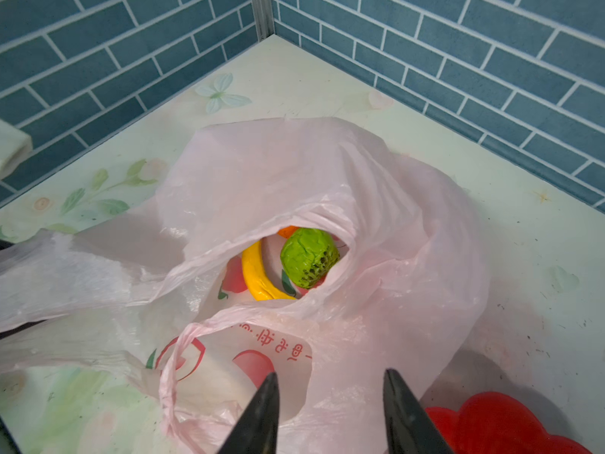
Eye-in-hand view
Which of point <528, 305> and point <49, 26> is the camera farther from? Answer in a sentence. Point <49, 26> is the more distant one.
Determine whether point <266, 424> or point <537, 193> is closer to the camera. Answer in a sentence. Point <266, 424> is the nearer one.
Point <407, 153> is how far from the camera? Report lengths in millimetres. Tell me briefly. About 454 mm from the camera.
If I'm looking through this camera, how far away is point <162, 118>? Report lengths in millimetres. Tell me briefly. 516 mm, roughly.
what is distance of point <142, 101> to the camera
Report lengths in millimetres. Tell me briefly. Approximately 556 mm.
